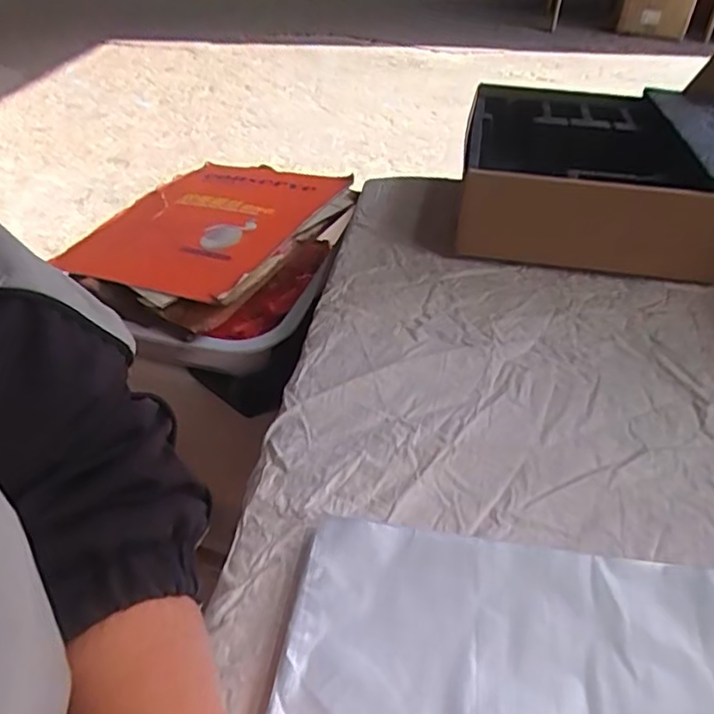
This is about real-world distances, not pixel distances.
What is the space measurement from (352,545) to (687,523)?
212mm

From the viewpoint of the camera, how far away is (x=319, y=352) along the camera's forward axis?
51.7 cm

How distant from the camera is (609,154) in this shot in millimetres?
794

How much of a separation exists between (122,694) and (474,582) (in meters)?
0.191

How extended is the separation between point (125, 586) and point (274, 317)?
50.4 cm

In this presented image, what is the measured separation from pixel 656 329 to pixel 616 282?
0.254ft

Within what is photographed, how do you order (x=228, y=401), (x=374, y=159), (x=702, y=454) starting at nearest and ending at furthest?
(x=702, y=454) → (x=228, y=401) → (x=374, y=159)

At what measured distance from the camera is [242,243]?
0.704m

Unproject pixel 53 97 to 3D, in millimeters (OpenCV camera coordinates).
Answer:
(-1213, -1036, 2465)

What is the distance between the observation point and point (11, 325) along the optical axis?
228mm

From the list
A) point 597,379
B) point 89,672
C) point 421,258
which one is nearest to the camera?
point 89,672

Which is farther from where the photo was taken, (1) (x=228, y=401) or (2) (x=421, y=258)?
(1) (x=228, y=401)

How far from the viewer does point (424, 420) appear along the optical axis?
1.469ft

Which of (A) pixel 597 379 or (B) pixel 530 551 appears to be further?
(A) pixel 597 379

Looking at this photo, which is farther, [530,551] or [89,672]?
[530,551]

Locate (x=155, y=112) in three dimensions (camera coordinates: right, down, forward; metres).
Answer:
(-0.777, -0.941, 2.374)

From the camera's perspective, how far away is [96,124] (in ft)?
7.488

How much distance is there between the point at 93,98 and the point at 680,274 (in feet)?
8.468

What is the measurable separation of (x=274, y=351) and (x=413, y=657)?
0.374 m

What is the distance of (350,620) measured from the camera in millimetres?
326

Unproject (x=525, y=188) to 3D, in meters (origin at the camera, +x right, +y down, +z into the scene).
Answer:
(0.154, -0.154, 0.565)

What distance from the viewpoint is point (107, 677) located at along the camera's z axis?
0.233 meters

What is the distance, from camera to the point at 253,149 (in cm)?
224.2
